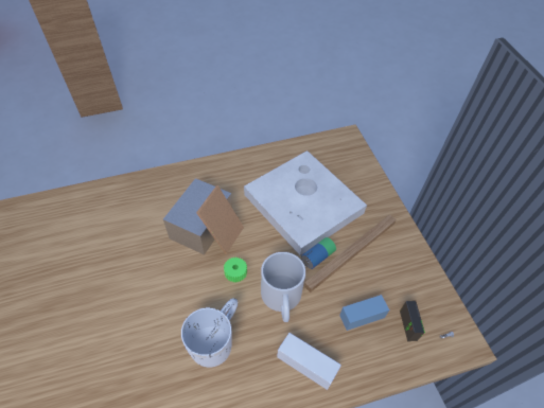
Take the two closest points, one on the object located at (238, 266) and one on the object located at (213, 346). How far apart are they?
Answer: 5.6 centimeters
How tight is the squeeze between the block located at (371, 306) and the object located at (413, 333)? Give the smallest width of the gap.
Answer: 2.9 centimeters
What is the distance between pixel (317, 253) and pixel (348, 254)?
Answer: 6.4 centimeters
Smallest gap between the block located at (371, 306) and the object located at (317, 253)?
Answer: 9.7 centimeters
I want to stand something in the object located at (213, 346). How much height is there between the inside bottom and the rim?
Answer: 7.0 centimeters
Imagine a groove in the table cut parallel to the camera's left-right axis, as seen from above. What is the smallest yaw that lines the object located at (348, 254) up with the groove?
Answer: 41°
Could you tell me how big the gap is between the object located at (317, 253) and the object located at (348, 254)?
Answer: 1.0 centimeters
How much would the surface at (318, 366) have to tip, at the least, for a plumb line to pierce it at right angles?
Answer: 1°
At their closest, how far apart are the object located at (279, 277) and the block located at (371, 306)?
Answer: 7.5 centimeters
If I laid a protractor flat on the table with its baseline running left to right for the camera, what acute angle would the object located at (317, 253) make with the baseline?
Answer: 41°
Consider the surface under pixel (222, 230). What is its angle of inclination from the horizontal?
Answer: 63°
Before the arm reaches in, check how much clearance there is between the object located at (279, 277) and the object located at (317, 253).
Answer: 3.5 centimeters
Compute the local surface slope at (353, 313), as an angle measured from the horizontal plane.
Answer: 1°
